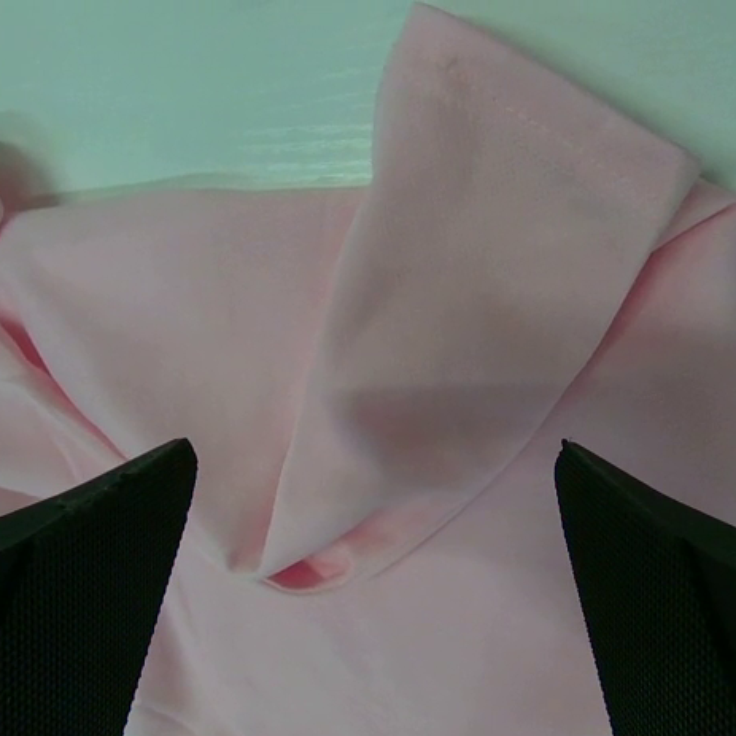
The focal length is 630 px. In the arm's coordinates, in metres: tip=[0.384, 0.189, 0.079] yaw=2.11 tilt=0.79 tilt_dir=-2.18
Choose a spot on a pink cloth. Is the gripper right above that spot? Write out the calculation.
Pink cloth: at (374, 358)
Going straight down, the gripper lands at: (451, 407)
Error right in the image ≈ -0.024 m
Error up in the image ≈ 0.017 m
Image right, in the arm's axes = (cos(yaw), sin(yaw)) = (cos(2.11), sin(2.11)) = (-0.513, 0.858)
Image up, in the arm's axes = (-sin(yaw), cos(yaw)) = (-0.858, -0.513)
Move = error right · image right + error up · image up = -0.024 · (-0.513, 0.858) + 0.017 · (-0.858, -0.513) = (-0.002, -0.029) m
Target = tip + move = (0.384, 0.189) + (-0.002, -0.029) = (0.382, 0.160) m
Distance to move = √((-0.002)² + (-0.029)²) = 0.029 m
Lined up (within 0.02 m)? 0.029 ≥ 0.02, so no
